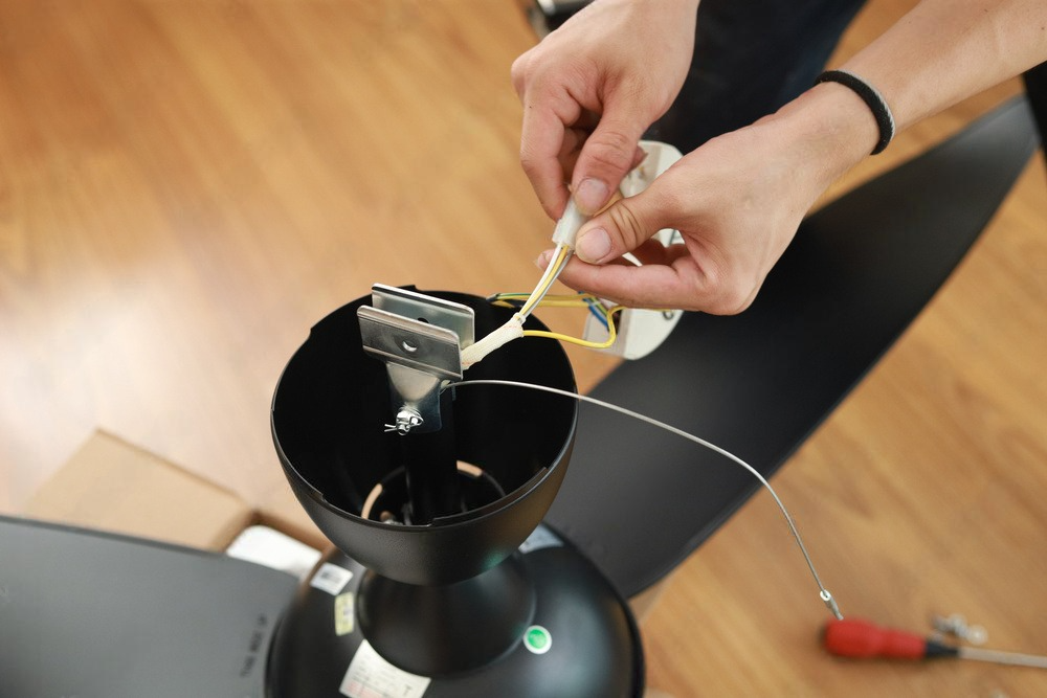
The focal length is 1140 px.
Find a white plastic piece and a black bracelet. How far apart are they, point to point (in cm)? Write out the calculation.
White plastic piece: at (633, 318), depth ≈ 65.7 cm
Black bracelet: at (868, 99), depth ≈ 56.8 cm
Offset across the image ≈ 15.2 cm
Depth offset = 65.7 − 56.8 = 8.9 cm
Straight-line distance = √(offset across the image² + depth offset²) = √(15.2² + 8.9²) = 17.6 cm
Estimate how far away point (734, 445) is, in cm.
66.9
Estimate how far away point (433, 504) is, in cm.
50.7
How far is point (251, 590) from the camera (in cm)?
58.4
